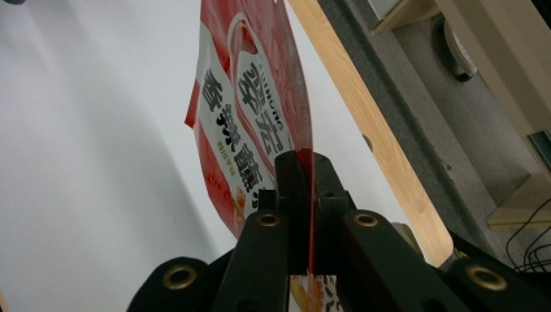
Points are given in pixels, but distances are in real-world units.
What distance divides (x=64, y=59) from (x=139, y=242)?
0.247 meters

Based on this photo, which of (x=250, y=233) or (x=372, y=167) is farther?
(x=372, y=167)

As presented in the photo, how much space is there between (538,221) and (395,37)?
1110 mm

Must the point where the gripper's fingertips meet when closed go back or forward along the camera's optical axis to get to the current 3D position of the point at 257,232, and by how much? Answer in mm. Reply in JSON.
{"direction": "back", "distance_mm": 45}

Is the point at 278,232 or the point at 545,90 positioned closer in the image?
the point at 278,232

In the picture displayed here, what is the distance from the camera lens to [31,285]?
0.906 feet

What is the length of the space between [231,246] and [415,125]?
52.66 inches

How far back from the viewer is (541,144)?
110.8 centimetres

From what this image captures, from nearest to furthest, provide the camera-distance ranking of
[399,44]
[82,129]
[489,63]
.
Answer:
[82,129], [489,63], [399,44]

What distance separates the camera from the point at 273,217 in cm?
7.5

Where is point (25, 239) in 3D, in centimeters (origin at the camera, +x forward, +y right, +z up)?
(28.4, -25.3, -8.5)

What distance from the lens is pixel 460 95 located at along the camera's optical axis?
161.8cm

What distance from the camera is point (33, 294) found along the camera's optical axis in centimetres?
27.4

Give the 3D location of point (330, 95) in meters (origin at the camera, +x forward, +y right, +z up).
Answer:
(0.482, 0.097, 0.104)

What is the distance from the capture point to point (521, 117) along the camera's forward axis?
1128mm

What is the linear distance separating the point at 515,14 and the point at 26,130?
56.94 inches

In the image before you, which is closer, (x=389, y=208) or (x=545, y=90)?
(x=389, y=208)

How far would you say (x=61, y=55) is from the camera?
0.349 m

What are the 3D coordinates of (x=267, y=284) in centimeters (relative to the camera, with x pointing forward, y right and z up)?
(5.2, -0.1, -2.4)

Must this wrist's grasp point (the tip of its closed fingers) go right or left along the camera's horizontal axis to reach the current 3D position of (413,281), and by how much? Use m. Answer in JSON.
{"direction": "right", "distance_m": 0.016}

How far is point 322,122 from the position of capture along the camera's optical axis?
0.459 m

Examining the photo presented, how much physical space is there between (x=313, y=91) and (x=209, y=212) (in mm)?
260

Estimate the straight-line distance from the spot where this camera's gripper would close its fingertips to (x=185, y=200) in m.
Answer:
0.271

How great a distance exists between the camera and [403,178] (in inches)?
20.17

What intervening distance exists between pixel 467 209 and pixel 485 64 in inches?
26.91

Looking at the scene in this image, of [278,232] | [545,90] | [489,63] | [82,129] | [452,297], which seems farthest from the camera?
[489,63]

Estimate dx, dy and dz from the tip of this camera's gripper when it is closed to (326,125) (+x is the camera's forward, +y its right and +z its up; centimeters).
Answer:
(34.9, 7.7, 5.9)
